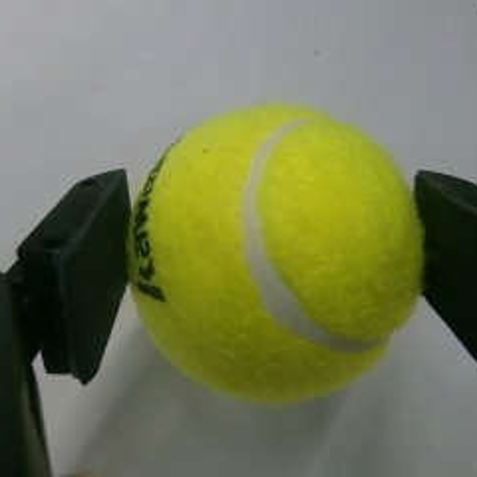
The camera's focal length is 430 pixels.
- Quick check: width of the tennis ball?
1: 11.3 cm
2: 6.6 cm
- 2
